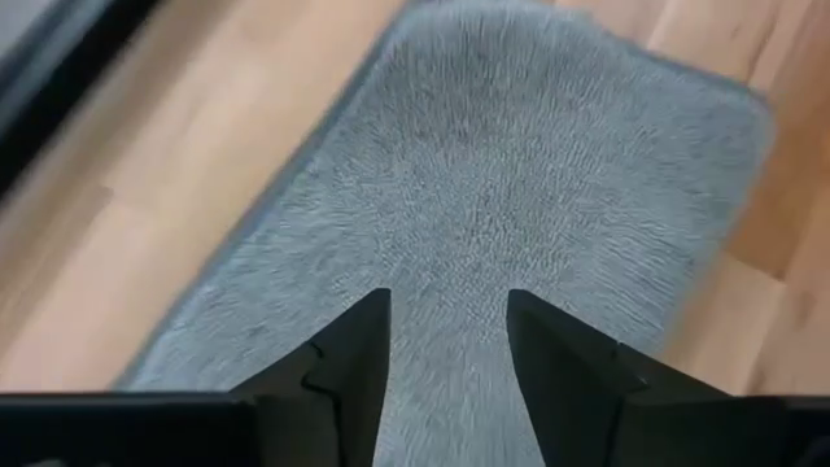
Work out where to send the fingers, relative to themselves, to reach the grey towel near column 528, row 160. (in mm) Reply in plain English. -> The displacement from the fingertips to the grey towel near column 528, row 160 in the end-effector frame is 32 mm to the right, 28 mm up and 65 mm forward.
